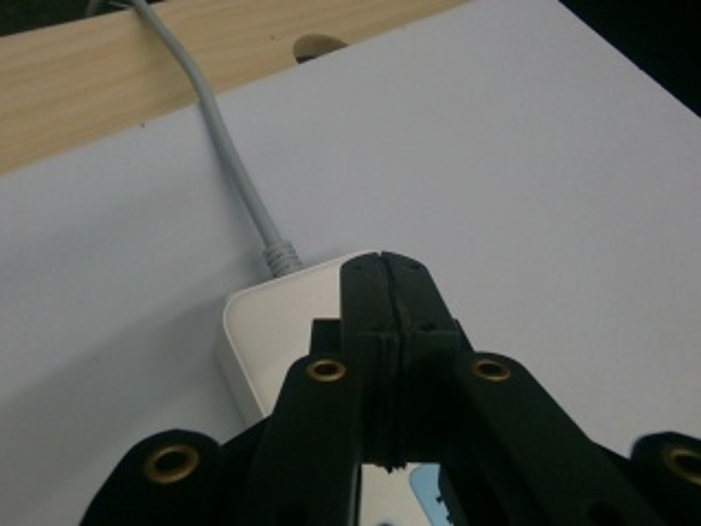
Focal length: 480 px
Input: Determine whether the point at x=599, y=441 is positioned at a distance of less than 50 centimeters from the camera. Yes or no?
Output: Yes.
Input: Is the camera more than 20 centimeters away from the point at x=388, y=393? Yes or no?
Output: No.
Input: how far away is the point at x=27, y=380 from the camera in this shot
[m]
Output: 0.148 meters.
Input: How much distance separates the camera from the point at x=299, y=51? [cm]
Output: 30.9 centimeters.
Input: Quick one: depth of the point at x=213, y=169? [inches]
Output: 8.4 inches.
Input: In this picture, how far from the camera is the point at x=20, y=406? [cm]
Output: 14.4 centimeters.
